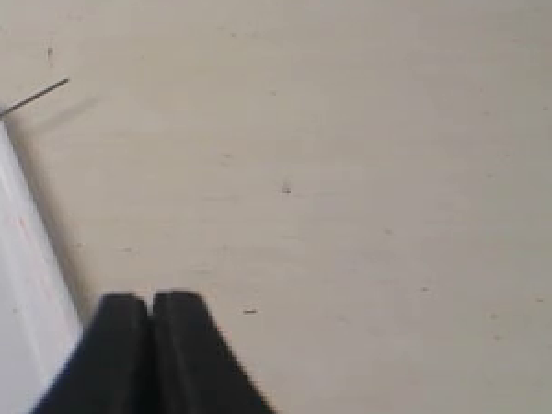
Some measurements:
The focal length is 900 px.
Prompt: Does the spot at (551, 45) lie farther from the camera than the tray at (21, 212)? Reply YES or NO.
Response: YES

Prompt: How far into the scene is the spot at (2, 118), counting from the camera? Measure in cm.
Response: Roughly 45.3 centimetres from the viewpoint.

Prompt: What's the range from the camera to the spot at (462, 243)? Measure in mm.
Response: Around 401 millimetres.

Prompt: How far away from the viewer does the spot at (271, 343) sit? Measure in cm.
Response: Maybe 35.5 centimetres.

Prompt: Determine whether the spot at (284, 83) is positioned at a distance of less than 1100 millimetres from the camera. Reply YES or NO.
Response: YES

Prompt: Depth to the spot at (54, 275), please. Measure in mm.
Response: Looks like 365 millimetres.

